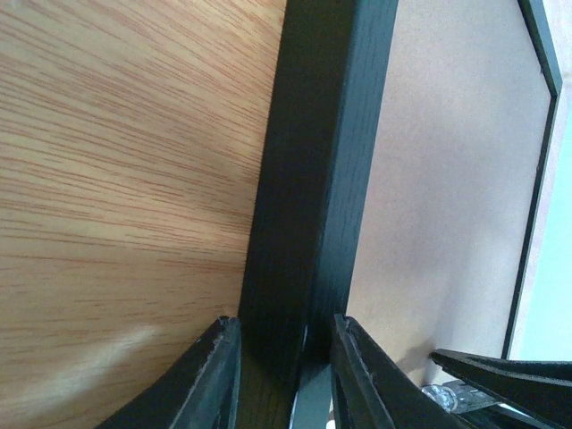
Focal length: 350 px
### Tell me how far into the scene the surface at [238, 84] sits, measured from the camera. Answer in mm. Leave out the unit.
91

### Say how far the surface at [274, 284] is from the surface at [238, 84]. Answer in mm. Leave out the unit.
53

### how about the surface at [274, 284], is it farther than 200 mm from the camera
No

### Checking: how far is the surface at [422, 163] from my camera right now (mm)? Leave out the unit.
157

